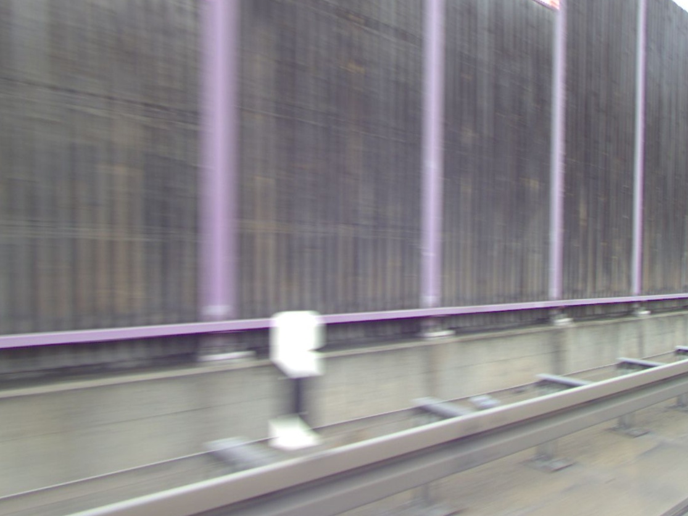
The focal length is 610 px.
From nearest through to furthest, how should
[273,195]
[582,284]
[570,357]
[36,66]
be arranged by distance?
[36,66], [273,195], [570,357], [582,284]

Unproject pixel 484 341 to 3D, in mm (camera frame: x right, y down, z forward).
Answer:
(1220, 697, 5329)

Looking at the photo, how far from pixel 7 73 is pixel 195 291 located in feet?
4.80

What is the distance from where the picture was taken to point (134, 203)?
3.47 meters

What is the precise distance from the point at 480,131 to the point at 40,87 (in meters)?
3.65

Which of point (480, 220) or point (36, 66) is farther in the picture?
point (480, 220)

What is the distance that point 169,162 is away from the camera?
3.63 m

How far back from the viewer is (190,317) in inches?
144

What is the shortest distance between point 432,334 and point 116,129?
2.86 metres

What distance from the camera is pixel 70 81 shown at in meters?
3.20

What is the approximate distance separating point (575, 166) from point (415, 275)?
8.98ft

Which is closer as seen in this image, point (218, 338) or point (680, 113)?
point (218, 338)

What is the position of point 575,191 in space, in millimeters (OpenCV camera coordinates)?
(2496, -695, 6604)

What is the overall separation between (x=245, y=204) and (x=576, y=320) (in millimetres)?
4291

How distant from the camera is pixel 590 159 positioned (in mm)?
6799

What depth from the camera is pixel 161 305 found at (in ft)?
11.6

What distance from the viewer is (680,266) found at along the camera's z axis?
28.1ft

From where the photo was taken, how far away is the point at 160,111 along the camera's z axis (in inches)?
140

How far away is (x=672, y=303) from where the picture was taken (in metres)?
8.42

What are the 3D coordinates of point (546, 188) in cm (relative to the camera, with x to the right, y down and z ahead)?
(206, -68, 623)

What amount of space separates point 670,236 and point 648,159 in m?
1.15

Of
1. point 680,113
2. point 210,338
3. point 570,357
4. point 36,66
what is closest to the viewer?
point 36,66

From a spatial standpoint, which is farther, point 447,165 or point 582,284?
point 582,284
